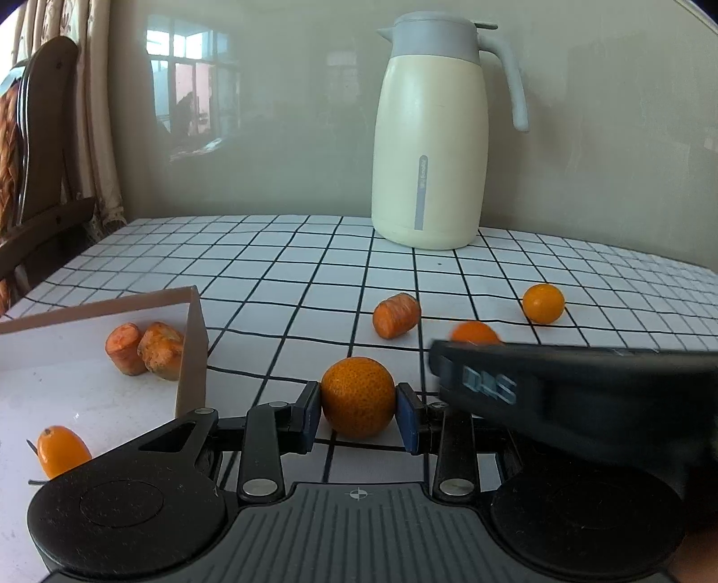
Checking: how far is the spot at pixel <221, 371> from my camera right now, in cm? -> 19.8 centimetres.
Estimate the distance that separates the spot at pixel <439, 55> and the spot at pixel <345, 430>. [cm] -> 33.8 centimetres.
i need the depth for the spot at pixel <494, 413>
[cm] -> 7.6 centimetres.
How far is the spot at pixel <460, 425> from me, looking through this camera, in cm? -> 8.7 centimetres.
